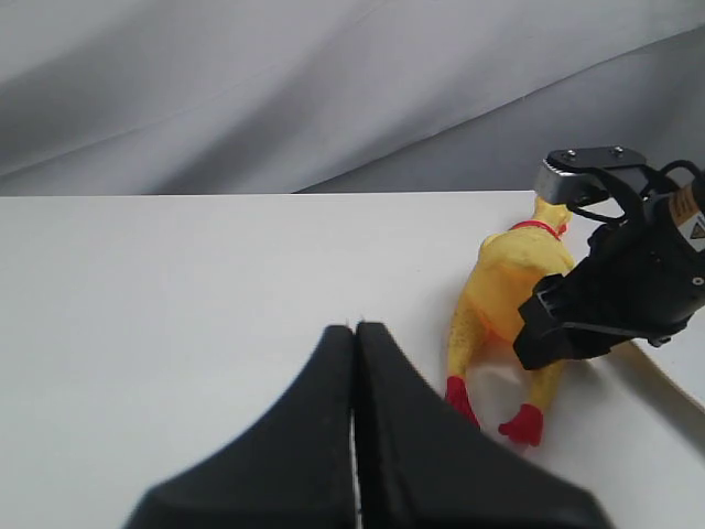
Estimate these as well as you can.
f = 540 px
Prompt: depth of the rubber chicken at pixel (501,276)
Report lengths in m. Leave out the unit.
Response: 0.371

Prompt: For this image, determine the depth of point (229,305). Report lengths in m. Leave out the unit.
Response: 0.451

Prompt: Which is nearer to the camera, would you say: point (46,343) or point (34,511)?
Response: point (34,511)

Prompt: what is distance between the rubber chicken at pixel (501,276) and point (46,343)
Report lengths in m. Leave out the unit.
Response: 0.333

